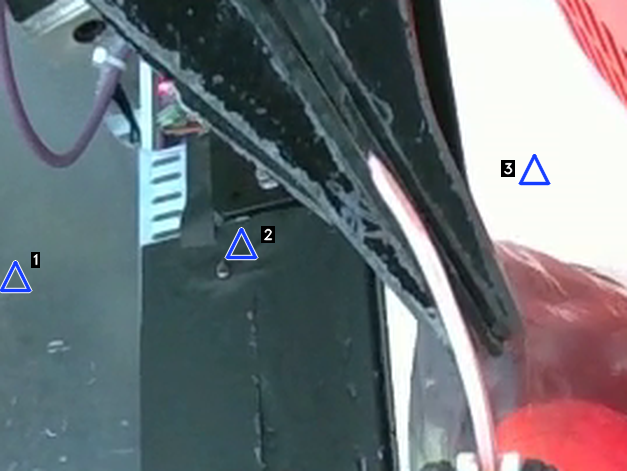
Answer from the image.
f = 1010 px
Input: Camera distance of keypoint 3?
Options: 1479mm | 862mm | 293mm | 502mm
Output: 502mm
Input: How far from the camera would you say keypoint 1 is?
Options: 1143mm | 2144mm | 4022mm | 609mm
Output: 609mm
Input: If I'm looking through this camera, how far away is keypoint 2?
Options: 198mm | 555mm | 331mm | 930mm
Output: 555mm
